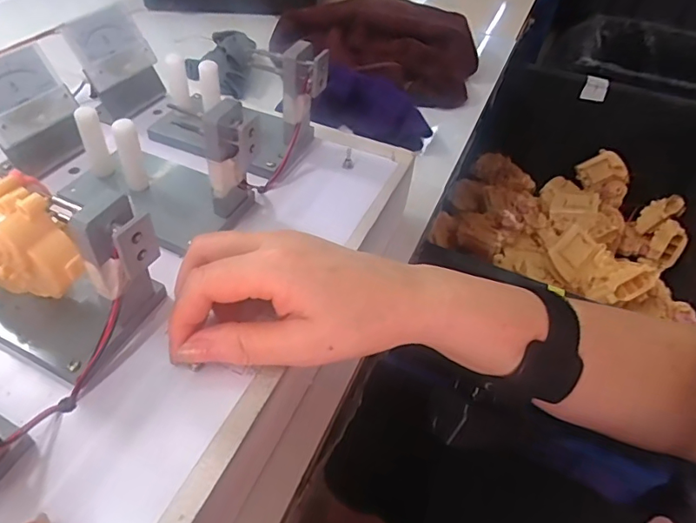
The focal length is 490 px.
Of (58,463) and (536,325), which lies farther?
(536,325)

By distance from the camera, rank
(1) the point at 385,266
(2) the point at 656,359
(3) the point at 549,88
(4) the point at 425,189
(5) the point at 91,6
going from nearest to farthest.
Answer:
(1) the point at 385,266 < (2) the point at 656,359 < (4) the point at 425,189 < (5) the point at 91,6 < (3) the point at 549,88

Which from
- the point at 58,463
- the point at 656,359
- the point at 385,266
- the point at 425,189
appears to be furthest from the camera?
the point at 425,189

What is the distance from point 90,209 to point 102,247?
0.429 ft

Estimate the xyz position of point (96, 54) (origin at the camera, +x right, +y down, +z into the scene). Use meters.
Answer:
(-0.207, -0.170, 0.378)

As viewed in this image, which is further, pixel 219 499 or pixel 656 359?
pixel 656 359

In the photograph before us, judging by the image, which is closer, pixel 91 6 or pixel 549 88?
pixel 91 6

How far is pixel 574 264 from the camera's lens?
708mm

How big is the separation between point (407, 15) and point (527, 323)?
0.516 m

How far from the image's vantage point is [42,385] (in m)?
0.237

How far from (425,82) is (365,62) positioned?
84mm

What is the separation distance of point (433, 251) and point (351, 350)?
296mm

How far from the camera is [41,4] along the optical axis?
2.393ft

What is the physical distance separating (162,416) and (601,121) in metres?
0.900

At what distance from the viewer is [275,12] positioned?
79.8 cm

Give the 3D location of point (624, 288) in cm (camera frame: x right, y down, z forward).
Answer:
(33.1, 3.1, 63.7)

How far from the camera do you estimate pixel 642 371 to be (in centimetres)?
30.7

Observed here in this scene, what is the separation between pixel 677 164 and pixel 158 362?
0.924 m

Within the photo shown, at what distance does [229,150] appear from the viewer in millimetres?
292

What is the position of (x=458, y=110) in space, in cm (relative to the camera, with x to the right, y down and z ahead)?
(13.1, -18.2, 60.3)

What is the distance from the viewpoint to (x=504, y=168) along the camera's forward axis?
3.188 ft

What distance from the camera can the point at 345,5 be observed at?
0.677 metres

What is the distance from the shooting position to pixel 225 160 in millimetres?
291
